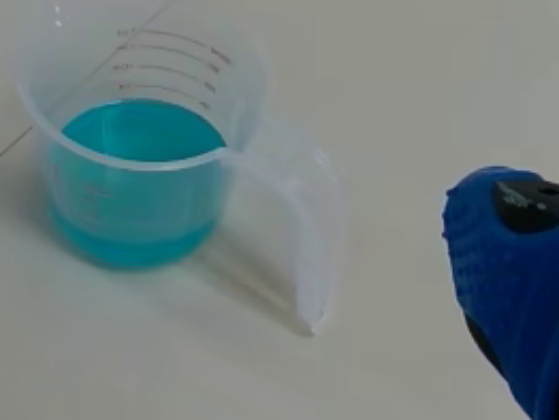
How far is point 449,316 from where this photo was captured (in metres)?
0.354

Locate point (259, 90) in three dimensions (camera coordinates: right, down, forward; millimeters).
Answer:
(-8, -45, 313)

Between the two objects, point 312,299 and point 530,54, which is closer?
point 312,299

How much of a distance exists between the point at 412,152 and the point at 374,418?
140 millimetres

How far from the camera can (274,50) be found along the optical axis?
440 millimetres

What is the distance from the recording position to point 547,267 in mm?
98

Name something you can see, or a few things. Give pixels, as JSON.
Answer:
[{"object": "blue beaker", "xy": [139, 150]}]

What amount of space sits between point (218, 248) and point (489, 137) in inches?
5.96

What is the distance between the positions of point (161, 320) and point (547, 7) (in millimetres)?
298

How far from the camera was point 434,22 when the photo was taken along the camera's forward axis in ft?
1.536

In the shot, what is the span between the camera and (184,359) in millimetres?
326

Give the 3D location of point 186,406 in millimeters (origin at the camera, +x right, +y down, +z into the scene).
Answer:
(-35, 73, 315)

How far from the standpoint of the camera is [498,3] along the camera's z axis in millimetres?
485

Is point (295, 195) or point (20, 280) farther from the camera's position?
point (20, 280)

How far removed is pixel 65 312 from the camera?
0.331m

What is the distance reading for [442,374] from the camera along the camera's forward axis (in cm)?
33.7

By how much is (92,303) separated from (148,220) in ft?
0.161

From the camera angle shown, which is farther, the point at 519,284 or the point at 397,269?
the point at 397,269
